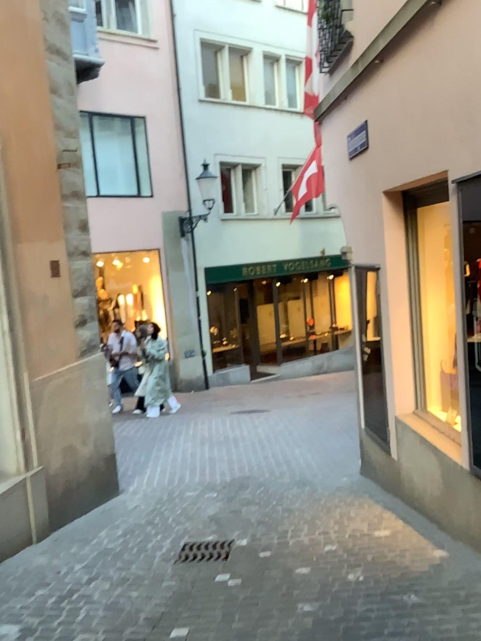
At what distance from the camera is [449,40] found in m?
4.15

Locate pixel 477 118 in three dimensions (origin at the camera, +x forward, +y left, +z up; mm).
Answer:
(3781, -1189, 1019)

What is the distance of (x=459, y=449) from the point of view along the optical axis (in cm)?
451

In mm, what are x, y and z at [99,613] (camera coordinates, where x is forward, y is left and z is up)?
(3784, 719, -1496)

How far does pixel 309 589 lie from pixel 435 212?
244 cm

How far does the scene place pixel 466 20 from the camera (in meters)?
3.87

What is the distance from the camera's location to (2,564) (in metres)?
4.68

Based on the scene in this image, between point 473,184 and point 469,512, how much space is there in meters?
1.93

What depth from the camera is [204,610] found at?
3.77 metres

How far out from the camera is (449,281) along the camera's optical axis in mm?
4379

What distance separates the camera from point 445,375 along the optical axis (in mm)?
4584

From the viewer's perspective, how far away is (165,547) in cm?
492

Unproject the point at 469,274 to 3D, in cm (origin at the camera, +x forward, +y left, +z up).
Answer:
(423, -130, 26)

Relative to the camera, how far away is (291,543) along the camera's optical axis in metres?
4.76
